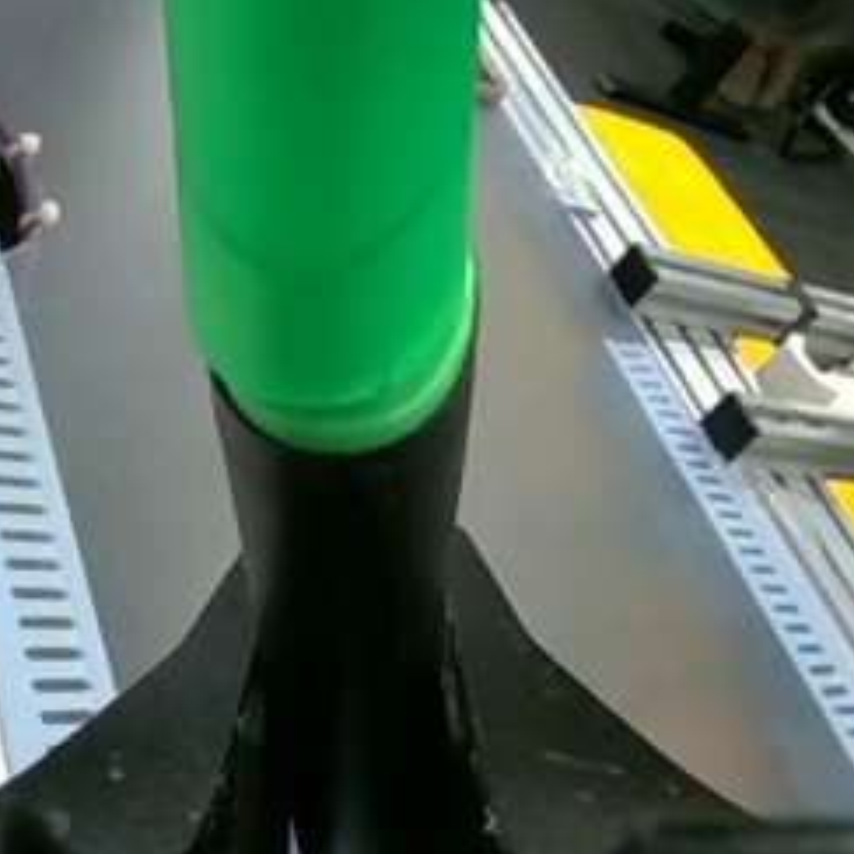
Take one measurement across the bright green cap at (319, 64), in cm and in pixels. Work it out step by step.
Physical size: about 1.4 cm
Endpoints: (169, 64), (474, 64)
Size in pixels = 474 - 169 = 305 px
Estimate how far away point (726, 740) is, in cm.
56.3
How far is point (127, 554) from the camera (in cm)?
46.3
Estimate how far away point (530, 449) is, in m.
0.633
